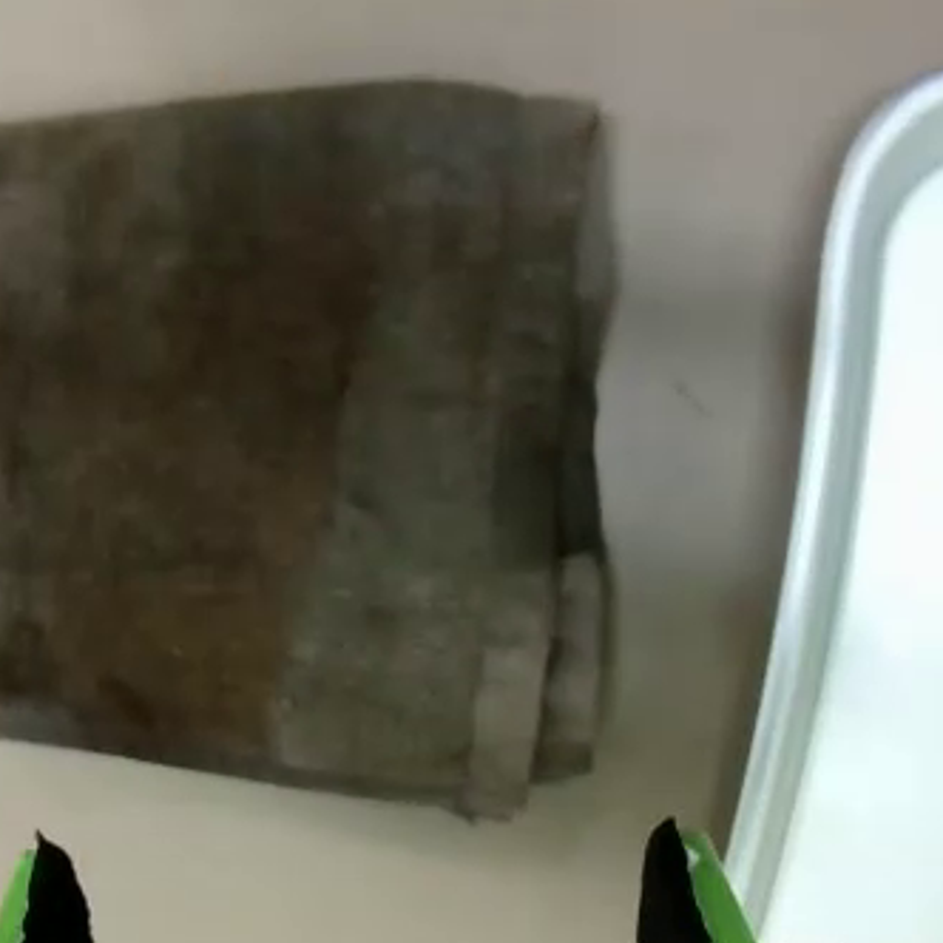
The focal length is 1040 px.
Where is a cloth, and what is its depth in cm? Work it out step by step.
Position in the image: (268, 421)
Endpoints: (284, 781), (289, 90)
Size in the image = √((289 − 284)² + (781 − 90)²) = 691 px
Actual size ≈ 16.4 cm
Distance = focal length × actual size ÷ size in the image = 1040 × 16.4 ÷ 691 = 24.7 cm
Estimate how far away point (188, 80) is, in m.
0.24
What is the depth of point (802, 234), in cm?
20.3
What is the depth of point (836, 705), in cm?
21.2
